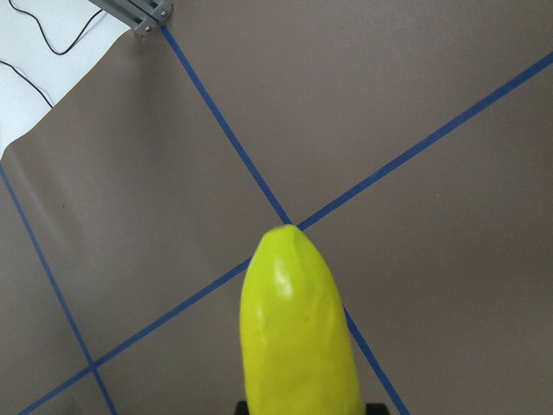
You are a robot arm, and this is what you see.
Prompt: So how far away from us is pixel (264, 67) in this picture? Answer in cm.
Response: 53 cm

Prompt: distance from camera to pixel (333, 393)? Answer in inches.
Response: 5 in

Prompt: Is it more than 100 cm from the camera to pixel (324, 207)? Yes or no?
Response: no

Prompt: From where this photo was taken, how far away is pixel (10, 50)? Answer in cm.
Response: 85 cm

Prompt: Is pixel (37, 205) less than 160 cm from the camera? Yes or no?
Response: yes

